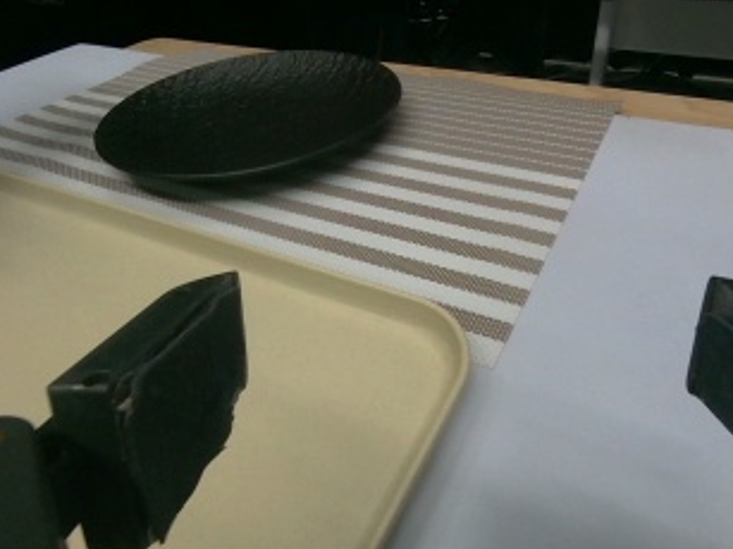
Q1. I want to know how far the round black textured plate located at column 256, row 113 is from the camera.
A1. ~15 inches.

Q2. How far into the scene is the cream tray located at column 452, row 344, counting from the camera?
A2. ~8 inches.

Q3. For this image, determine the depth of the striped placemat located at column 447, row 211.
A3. ~11 inches.

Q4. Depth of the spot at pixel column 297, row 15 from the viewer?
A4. ~59 inches.

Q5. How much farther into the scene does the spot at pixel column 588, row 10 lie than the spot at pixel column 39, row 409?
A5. ~49 inches.

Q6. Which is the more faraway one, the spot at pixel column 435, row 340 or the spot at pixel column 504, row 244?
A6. The spot at pixel column 504, row 244.

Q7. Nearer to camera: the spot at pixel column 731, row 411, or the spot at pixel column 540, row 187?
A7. The spot at pixel column 731, row 411.

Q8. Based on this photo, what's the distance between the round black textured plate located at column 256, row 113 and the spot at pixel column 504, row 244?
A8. ~9 inches.

